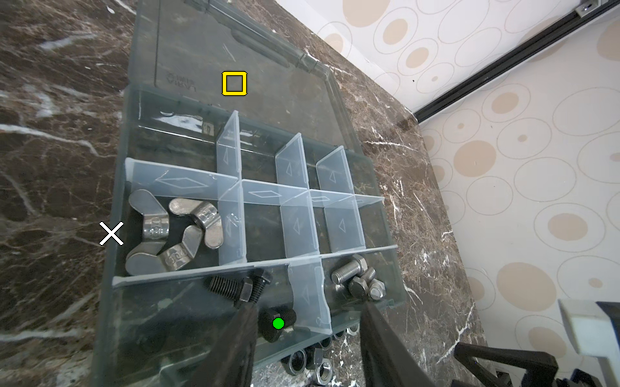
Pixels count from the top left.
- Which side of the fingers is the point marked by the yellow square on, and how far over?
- 3.6 inches left.
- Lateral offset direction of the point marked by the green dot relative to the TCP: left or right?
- Left.
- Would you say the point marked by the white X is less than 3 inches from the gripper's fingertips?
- No.
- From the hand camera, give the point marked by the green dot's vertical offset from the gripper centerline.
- 3.7 inches down.
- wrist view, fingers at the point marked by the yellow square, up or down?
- Up.
